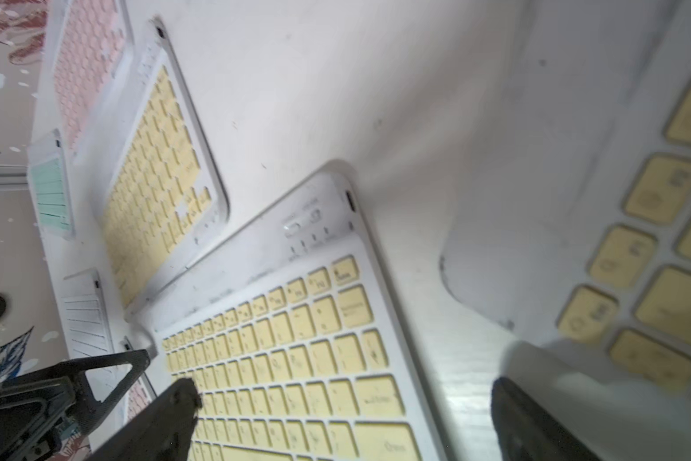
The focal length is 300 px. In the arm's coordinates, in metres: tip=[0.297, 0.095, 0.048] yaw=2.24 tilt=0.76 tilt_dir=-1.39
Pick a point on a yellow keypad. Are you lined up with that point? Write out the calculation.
Yellow keypad: pixel (689, 306)
Going straight down, the gripper lands at: (400, 346)
Gap right in the picture ~ 0.075 m
Gap up in the picture ~ 0.036 m
Picture right, in the arm's axes = (cos(yaw), sin(yaw)) = (cos(2.24), sin(2.24)) = (-0.620, 0.784)
Picture up, in the arm's axes = (-sin(yaw), cos(yaw)) = (-0.784, -0.620)
Move = gap right * picture right + gap up * picture up = 0.075 * (-0.620, 0.784) + 0.036 * (-0.784, -0.620) = (-0.075, 0.036) m
Goal = tip + move = (0.297, 0.095) + (-0.075, 0.036) = (0.222, 0.131) m
Length of the move = sqrt((-0.075)**2 + 0.036**2) = 0.083 m
Lined up (within 0.02 m)? 0.083 >= 0.02, so no
